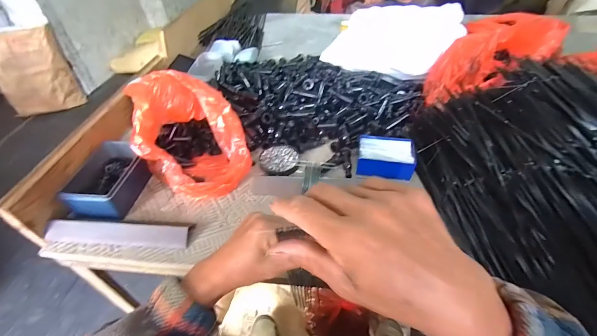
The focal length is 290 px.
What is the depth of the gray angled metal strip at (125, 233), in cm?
46.9
